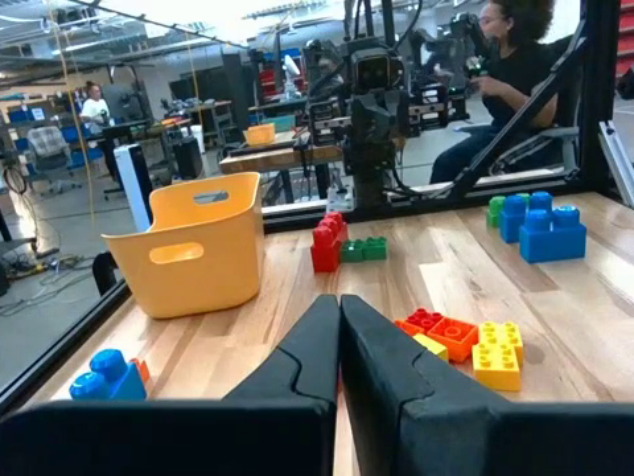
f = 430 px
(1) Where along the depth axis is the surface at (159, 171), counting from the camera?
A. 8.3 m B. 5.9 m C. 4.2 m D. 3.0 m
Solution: C. 4.2 m
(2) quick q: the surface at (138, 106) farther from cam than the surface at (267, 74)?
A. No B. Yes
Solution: B. Yes
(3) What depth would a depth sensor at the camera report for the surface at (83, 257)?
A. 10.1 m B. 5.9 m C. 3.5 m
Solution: C. 3.5 m
